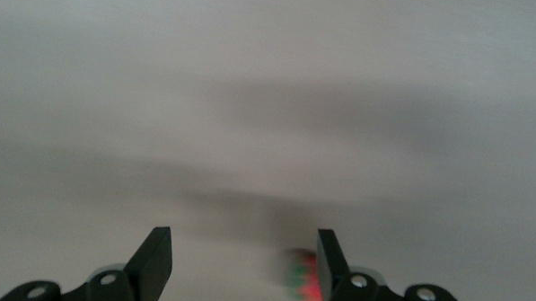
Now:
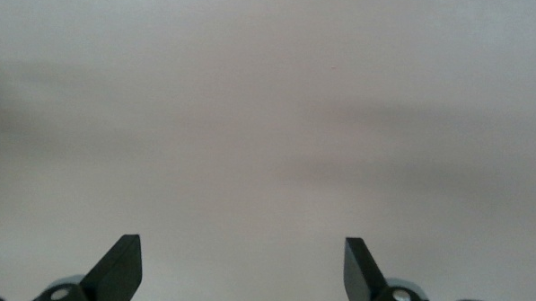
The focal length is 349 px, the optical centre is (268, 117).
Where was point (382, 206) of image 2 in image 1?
out of view
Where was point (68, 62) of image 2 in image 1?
out of view
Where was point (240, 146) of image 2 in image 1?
out of view
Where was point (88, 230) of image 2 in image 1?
out of view
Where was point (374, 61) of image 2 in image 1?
[478, 270]
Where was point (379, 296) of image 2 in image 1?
on the gripper
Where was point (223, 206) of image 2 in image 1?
out of view
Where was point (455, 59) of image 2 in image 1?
out of view
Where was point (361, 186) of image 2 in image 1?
out of view
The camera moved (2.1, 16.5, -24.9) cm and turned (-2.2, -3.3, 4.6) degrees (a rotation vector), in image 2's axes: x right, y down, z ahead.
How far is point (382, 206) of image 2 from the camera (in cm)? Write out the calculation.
In image 1: out of view, so can't triangulate
Depth by eye ~ 54.2 cm
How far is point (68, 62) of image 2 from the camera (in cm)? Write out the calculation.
In image 1: out of view, so can't triangulate
Depth by eye ~ 50.6 cm
